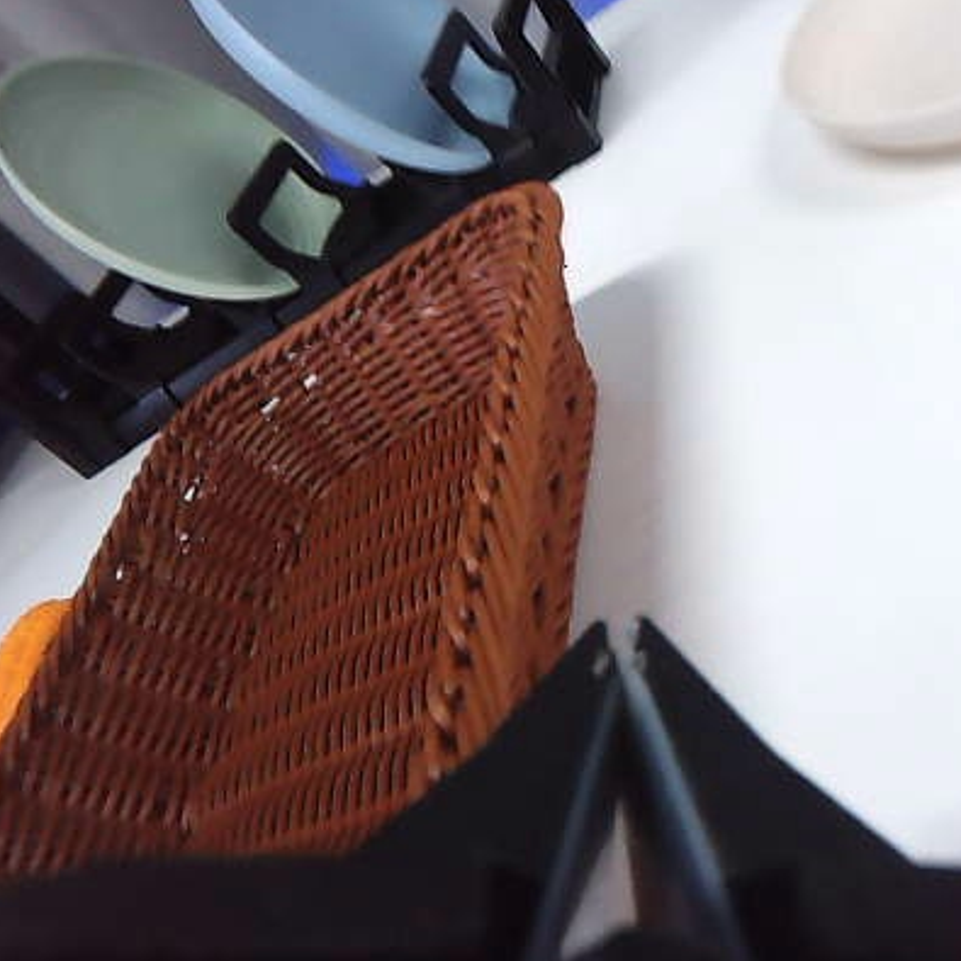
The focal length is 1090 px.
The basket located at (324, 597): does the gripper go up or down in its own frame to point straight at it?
down
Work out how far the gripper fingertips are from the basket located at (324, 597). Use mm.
286 mm
